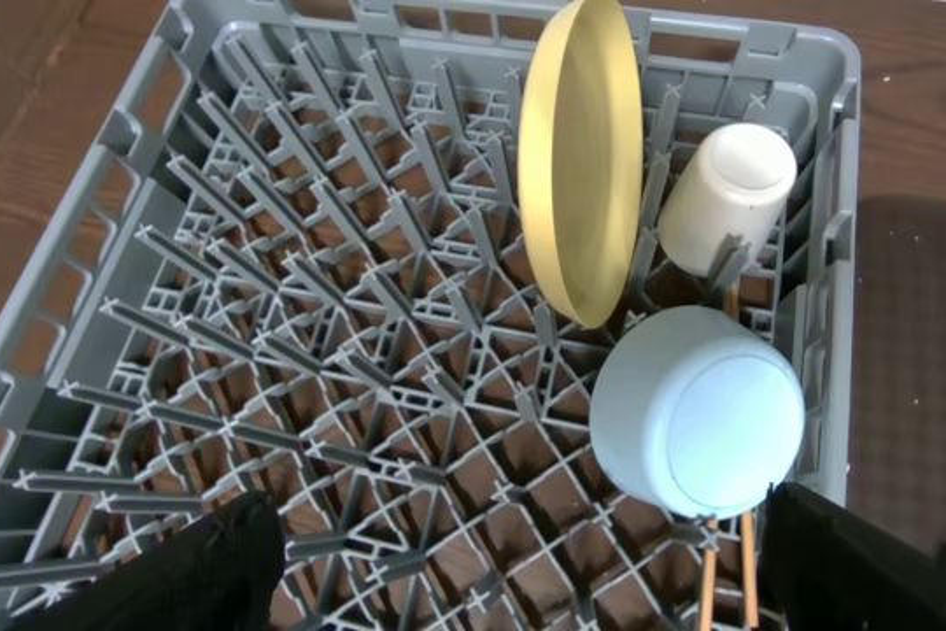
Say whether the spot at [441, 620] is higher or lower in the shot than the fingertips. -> Lower
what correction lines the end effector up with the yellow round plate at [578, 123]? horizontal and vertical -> 39 millimeters right, then 25 millimeters up
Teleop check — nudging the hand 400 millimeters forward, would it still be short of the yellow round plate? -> Nope
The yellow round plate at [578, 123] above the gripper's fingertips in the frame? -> Yep
